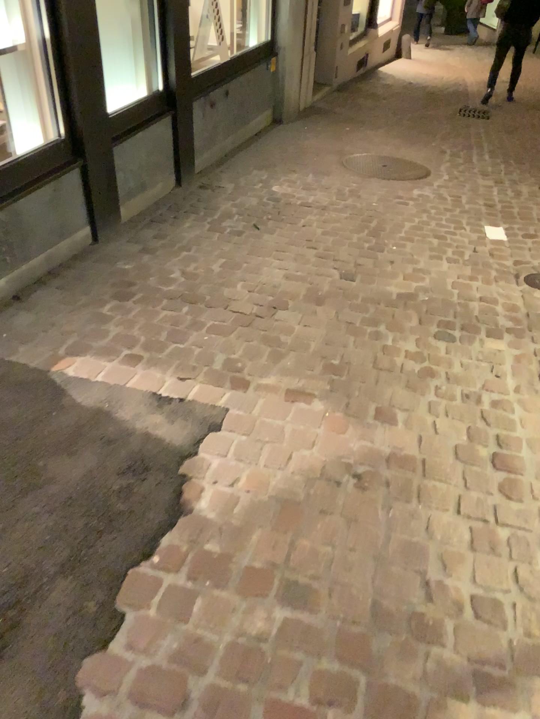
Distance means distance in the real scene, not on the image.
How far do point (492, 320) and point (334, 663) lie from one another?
1838 mm

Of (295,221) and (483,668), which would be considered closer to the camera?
(483,668)

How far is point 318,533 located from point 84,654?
623 millimetres

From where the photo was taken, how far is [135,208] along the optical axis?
3443 millimetres

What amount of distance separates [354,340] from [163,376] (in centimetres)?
80

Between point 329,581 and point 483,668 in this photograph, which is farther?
point 329,581

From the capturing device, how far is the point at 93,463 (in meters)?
1.72

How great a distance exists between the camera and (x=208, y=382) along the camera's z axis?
2.09m

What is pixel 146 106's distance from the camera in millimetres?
3369

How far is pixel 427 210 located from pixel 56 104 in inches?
92.1

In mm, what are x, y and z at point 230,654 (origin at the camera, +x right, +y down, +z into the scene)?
(-81, 645, 1265)

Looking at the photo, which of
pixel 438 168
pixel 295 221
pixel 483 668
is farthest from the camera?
pixel 438 168

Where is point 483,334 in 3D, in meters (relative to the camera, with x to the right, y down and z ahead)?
(0.92, -0.08, 2.55)

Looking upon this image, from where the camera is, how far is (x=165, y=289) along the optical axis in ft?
8.78

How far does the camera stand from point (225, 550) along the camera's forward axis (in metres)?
1.49

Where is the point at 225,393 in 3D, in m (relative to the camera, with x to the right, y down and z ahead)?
(-0.15, 0.14, 2.04)

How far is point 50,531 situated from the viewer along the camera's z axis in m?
1.51

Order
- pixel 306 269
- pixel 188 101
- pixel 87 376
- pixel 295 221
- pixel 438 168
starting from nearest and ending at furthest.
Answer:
1. pixel 87 376
2. pixel 306 269
3. pixel 295 221
4. pixel 188 101
5. pixel 438 168

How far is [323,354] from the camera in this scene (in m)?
2.31

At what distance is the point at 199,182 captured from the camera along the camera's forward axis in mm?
4035

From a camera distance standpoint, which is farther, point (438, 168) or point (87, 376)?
point (438, 168)

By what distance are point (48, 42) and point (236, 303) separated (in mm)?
1389

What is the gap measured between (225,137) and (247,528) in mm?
3750
